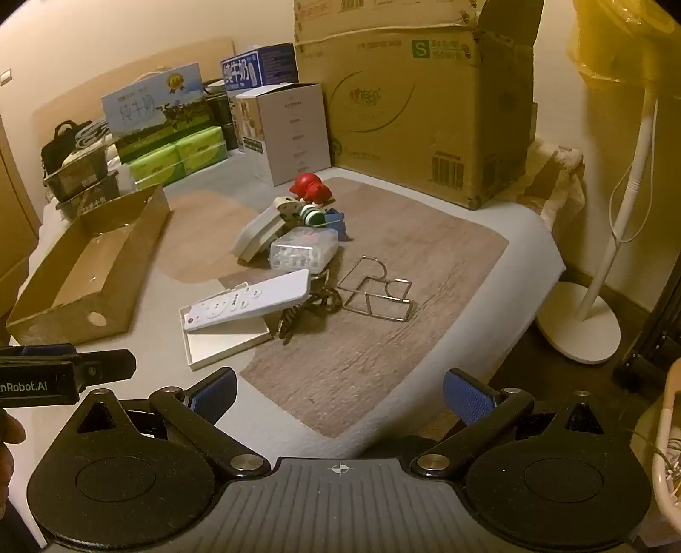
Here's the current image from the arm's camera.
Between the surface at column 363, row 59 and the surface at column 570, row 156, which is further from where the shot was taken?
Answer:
The surface at column 570, row 156.
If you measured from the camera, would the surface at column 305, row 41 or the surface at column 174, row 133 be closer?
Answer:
The surface at column 305, row 41.
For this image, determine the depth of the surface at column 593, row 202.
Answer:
727mm.
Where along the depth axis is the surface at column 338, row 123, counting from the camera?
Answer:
549mm.
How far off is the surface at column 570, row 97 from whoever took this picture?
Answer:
608mm.
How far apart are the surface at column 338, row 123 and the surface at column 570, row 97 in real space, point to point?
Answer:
721mm.
